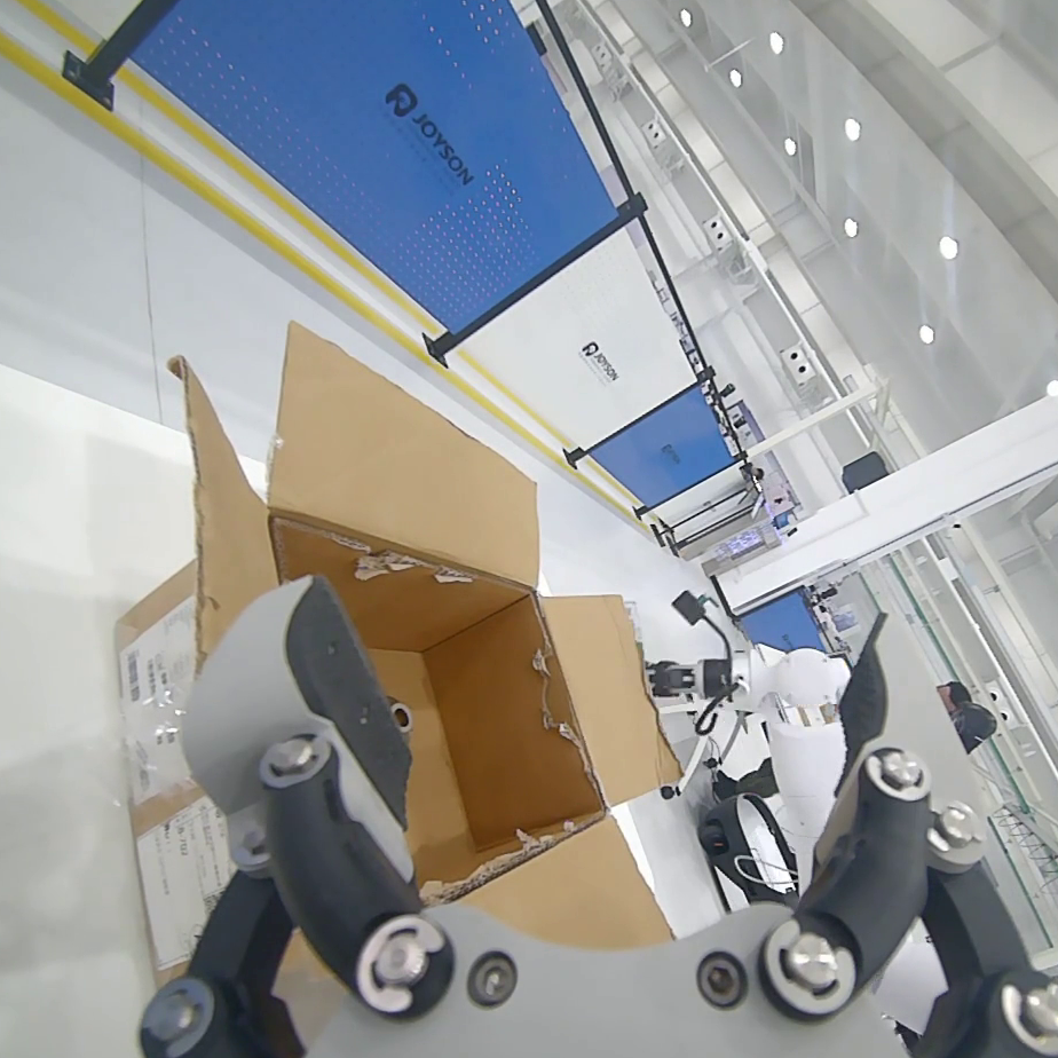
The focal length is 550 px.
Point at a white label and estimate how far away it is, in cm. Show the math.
Location: (156, 668)
Opposite edges: (156, 623), (160, 793)
Span in the image = √((160 - 156)² + (793 - 623)²) = 170 px
Real span ≈ 10.4 cm
Depth = focal length · real span / span in the image = 550 · 10.4 / 170 = 33.6 cm
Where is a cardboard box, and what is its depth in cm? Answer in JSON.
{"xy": [537, 731], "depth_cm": 54.3}
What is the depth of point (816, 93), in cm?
664.0
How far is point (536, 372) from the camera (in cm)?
292.2
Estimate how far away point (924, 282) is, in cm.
650.8
